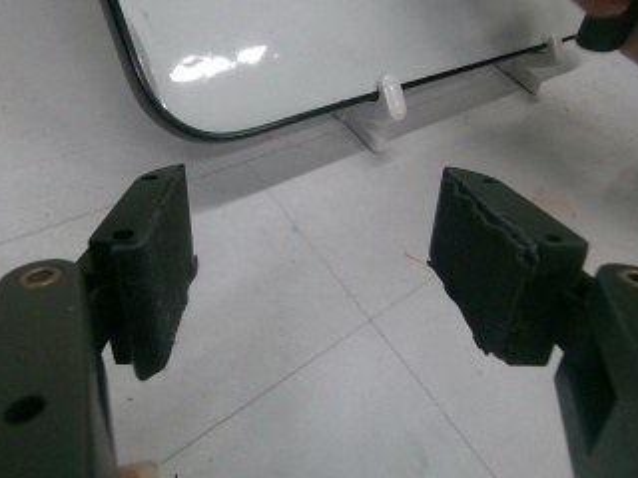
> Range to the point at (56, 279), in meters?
0.071 meters.
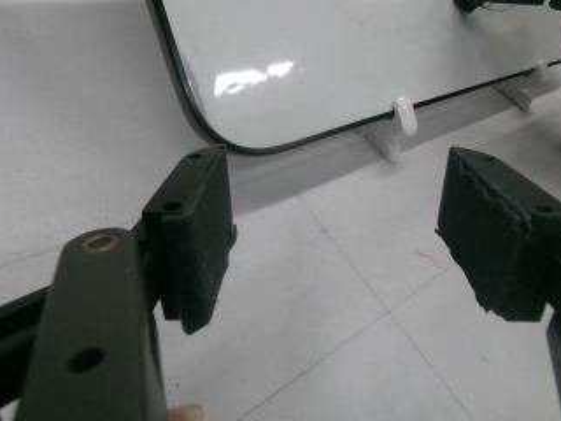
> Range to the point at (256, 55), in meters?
0.168 meters.
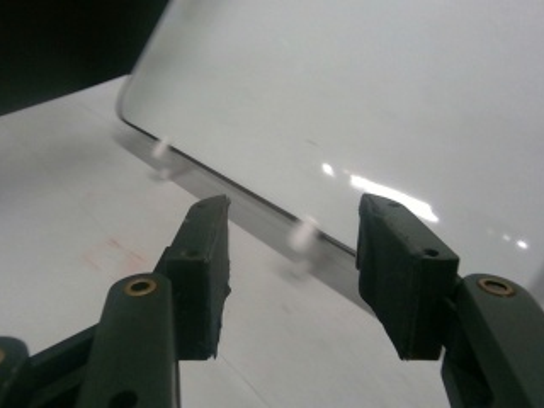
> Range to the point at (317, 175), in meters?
0.232 meters.
